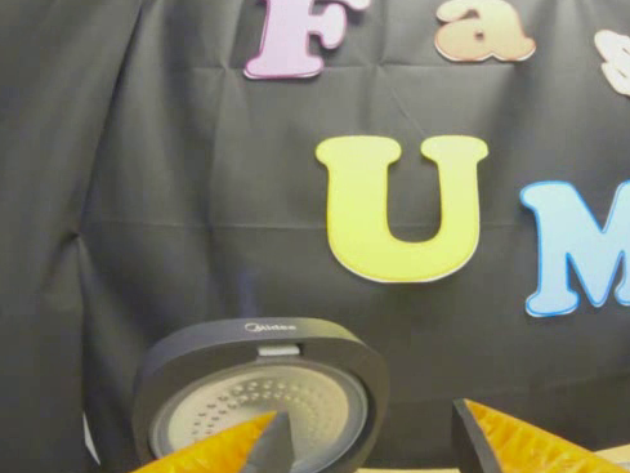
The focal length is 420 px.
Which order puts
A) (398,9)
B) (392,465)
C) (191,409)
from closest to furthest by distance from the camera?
(191,409)
(392,465)
(398,9)

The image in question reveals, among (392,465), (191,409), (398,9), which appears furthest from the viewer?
(398,9)

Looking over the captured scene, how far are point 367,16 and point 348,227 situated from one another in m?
0.65

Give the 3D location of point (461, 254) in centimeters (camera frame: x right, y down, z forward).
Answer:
(29.1, 4.4, 78.1)

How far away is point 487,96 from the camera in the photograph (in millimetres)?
834

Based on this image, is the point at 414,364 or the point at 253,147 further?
the point at 253,147

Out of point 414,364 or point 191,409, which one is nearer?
point 191,409

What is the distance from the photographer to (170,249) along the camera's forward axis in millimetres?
858

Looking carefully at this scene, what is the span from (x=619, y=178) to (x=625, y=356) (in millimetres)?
470

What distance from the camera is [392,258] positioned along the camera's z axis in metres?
0.80

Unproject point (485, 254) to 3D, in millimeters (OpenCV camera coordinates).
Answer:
(340, 45, 778)

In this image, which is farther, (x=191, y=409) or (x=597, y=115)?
(x=597, y=115)

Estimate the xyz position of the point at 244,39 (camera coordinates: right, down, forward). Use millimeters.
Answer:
(-204, -583, 966)

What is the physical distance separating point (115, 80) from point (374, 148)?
73.4cm

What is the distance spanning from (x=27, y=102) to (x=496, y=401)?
1225mm

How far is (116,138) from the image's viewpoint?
91.4cm

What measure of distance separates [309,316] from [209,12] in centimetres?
96.9

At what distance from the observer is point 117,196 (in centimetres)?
88.4

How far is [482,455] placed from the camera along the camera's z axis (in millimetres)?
112

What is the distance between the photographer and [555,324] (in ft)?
2.41

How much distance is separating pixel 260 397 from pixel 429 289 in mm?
509

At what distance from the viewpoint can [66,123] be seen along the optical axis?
806mm

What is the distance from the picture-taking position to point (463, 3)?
886 mm
